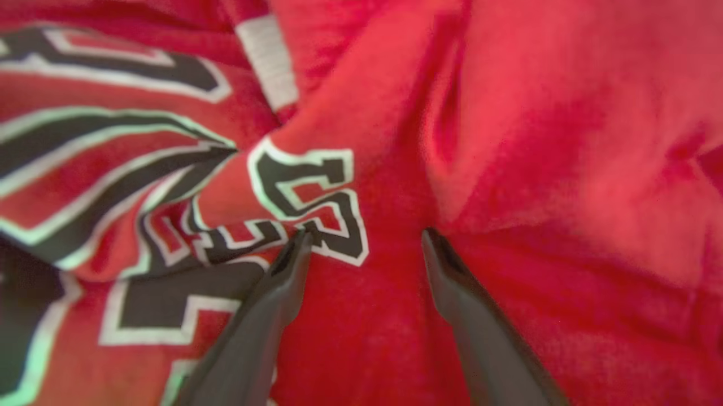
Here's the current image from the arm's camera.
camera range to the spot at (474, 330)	6.7 cm
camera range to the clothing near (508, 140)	7.6 cm
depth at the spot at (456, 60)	7.4 cm
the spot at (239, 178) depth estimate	7.5 cm
